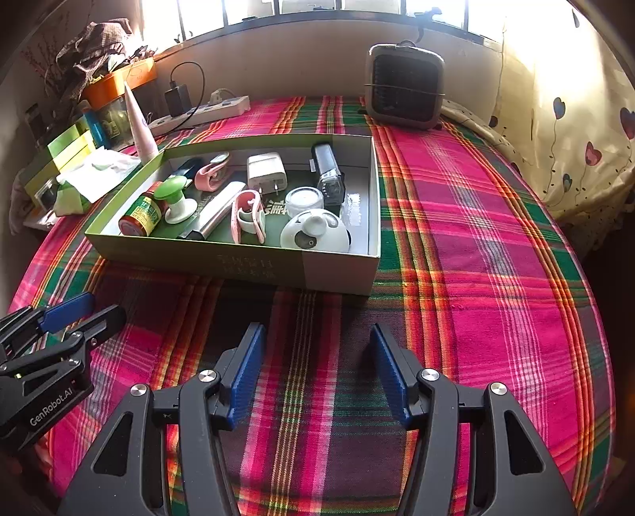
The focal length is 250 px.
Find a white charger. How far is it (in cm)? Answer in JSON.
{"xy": [265, 169], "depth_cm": 19.5}
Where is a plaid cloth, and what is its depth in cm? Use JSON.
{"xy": [481, 285], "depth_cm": 13.9}
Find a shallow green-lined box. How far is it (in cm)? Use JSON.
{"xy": [347, 273], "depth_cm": 12.5}
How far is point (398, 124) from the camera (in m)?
0.312
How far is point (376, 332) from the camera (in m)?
0.109
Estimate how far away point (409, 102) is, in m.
0.276
